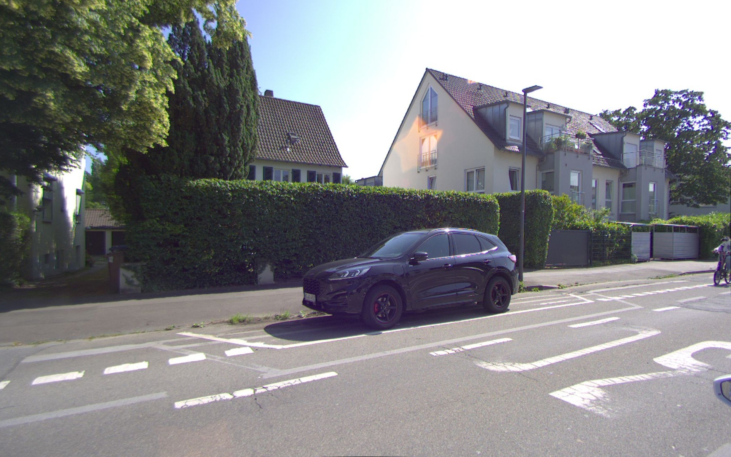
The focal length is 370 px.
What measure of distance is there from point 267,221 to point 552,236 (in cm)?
1257

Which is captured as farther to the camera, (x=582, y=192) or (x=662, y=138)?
(x=662, y=138)

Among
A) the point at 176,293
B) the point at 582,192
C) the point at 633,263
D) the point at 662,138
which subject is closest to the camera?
the point at 176,293

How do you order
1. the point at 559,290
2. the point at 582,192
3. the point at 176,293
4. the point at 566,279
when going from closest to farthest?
the point at 176,293 < the point at 559,290 < the point at 566,279 < the point at 582,192

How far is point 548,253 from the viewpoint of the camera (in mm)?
16541

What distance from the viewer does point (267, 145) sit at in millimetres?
24069

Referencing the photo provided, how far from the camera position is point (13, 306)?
7100mm

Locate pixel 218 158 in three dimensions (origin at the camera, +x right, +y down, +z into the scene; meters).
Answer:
(-3.80, -1.78, 9.53)

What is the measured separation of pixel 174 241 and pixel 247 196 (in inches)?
103

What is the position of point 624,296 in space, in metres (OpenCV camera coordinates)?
(6.06, 1.48, 8.87)

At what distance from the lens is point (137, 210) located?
9690 mm

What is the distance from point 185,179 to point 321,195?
3508 mm

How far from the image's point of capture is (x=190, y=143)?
9057 millimetres

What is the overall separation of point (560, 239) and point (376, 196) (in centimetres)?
998

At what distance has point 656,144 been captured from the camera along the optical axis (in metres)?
31.4

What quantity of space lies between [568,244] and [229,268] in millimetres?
14956

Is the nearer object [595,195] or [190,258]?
[190,258]

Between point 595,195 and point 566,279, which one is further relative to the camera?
point 595,195

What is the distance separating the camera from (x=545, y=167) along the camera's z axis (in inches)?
915

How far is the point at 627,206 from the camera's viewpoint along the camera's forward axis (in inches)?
1098

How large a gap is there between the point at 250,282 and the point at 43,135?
5.81 meters

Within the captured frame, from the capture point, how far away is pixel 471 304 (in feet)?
26.3

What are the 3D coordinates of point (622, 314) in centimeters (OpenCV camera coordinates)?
(468, 147, 691)
